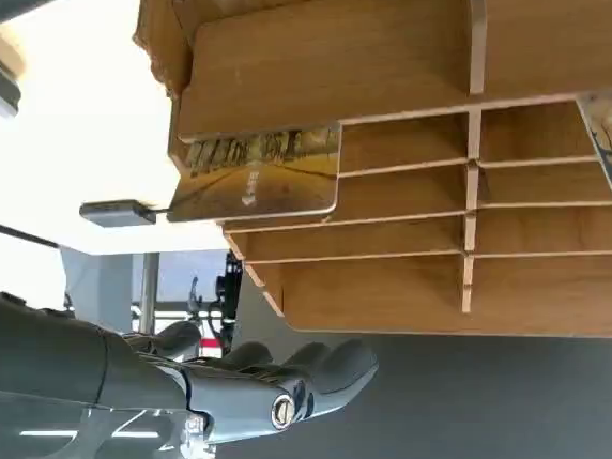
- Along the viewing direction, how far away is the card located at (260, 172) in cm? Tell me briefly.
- 14.7cm from the camera.
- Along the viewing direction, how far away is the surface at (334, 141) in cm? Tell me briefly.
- 15.0cm from the camera.
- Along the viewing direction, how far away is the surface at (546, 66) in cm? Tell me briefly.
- 14.1cm from the camera.
